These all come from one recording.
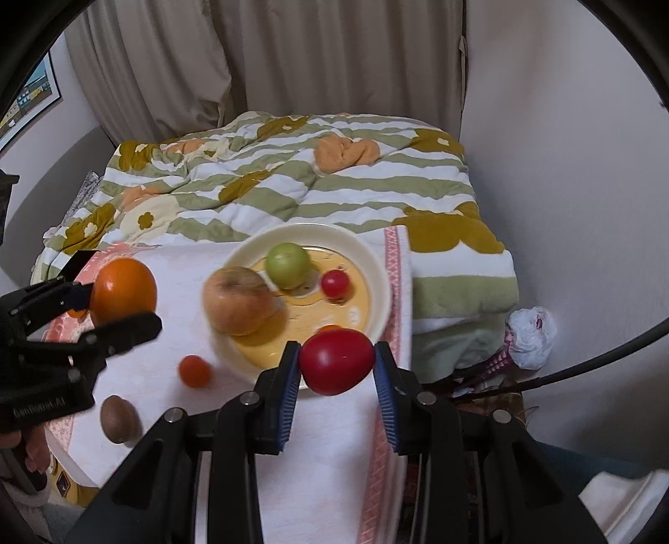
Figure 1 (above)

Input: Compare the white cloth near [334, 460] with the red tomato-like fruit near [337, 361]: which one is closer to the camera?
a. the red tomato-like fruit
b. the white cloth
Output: a.
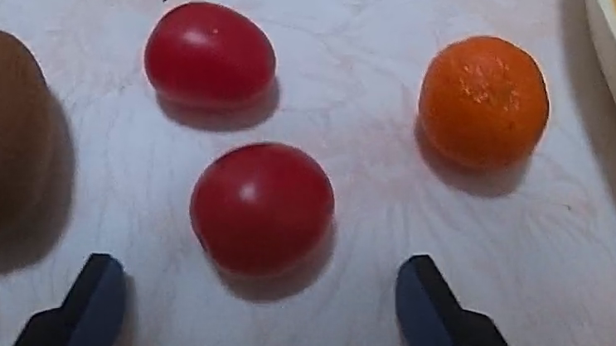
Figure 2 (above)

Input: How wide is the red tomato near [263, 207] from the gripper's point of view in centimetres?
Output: 2.9 centimeters
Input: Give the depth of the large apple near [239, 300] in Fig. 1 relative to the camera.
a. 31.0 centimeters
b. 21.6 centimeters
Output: b.
